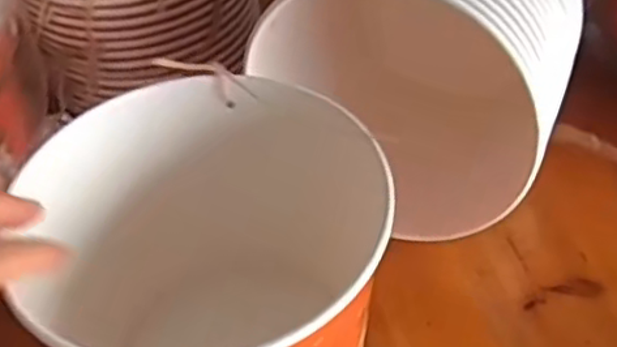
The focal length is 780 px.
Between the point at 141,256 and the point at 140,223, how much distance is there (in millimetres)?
21

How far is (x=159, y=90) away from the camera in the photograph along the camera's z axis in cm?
38.3

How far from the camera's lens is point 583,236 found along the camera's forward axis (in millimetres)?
466

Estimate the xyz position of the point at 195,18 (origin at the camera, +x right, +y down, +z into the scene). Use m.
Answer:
(-0.074, -0.100, 0.521)

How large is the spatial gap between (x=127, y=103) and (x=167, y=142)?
0.029m

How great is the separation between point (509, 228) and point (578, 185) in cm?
5.7

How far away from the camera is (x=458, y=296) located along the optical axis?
17.35 inches

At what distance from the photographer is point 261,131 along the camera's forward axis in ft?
1.303

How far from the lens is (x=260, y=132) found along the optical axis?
1.304ft

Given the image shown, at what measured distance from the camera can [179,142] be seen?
15.64 inches

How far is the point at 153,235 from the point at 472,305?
0.183 metres

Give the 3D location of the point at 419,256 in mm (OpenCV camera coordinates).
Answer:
(67, 50, 463)

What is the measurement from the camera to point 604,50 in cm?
56.6

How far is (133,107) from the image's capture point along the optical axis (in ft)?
1.257

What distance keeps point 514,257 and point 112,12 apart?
0.289 metres

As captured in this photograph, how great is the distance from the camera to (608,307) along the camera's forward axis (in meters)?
0.429

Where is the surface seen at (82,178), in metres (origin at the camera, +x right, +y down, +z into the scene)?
(-0.108, 0.003, 0.379)
